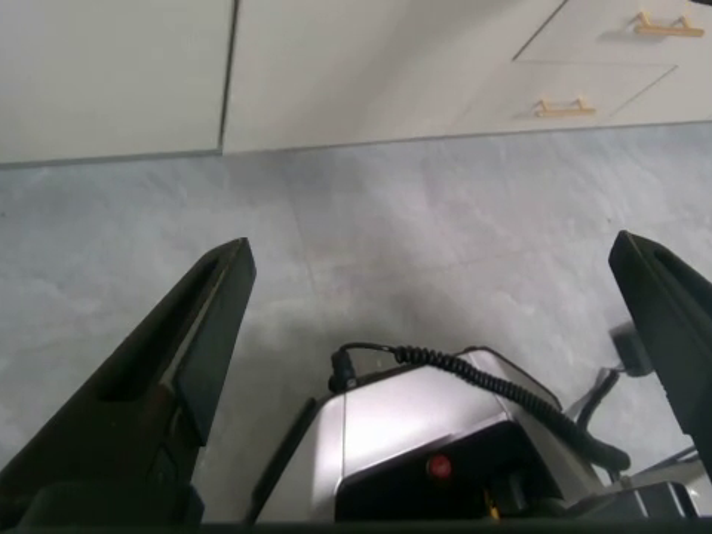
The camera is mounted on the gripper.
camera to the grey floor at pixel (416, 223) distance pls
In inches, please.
36.4 inches or so.
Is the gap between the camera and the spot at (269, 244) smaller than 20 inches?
No
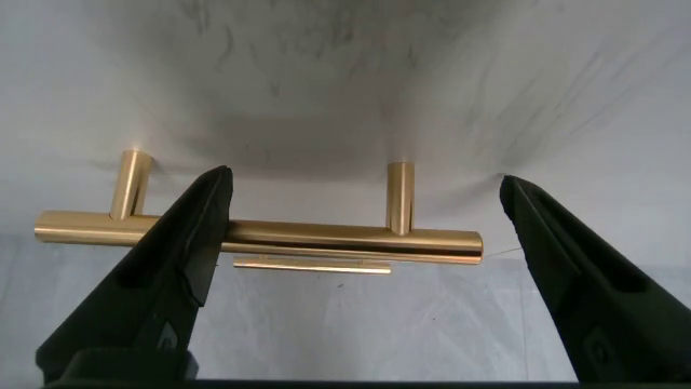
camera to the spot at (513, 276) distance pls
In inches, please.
19.3 inches or so.
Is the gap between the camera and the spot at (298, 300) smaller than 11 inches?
No
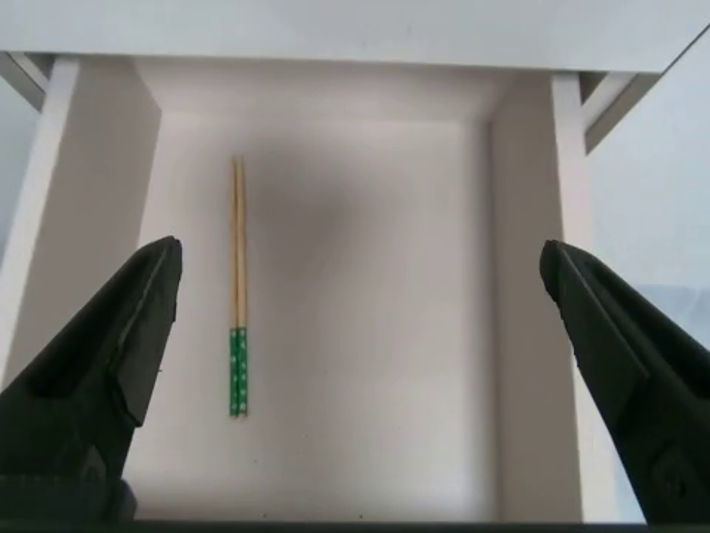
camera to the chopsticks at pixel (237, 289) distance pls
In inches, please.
15.8 inches or so.
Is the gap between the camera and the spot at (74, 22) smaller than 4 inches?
No
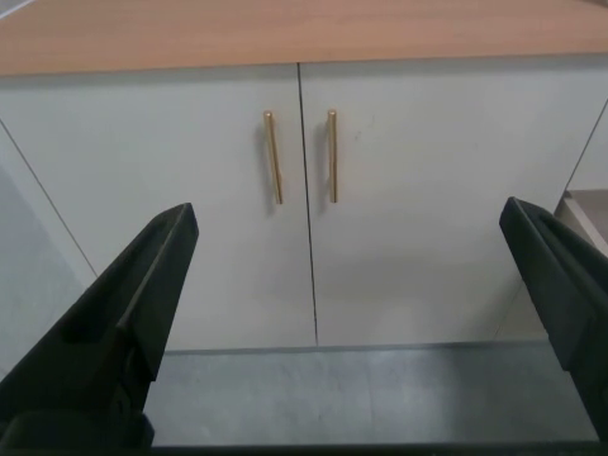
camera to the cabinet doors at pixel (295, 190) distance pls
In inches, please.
24.5 inches or so.
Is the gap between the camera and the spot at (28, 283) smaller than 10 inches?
No
